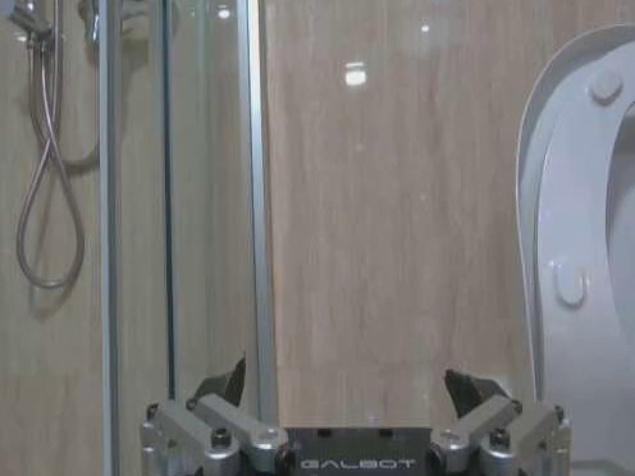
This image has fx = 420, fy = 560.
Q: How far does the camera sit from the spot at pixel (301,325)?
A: 82.9 centimetres
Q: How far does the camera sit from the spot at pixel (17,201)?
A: 90.6 centimetres
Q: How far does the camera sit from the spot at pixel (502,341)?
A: 79.1 centimetres
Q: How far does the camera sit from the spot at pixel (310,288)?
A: 83.8 centimetres
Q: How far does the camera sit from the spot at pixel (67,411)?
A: 84.4 centimetres
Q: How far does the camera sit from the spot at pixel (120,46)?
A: 44.5 centimetres
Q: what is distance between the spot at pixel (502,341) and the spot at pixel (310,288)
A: 38.3 centimetres
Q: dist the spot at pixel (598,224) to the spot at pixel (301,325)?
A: 52.6 centimetres
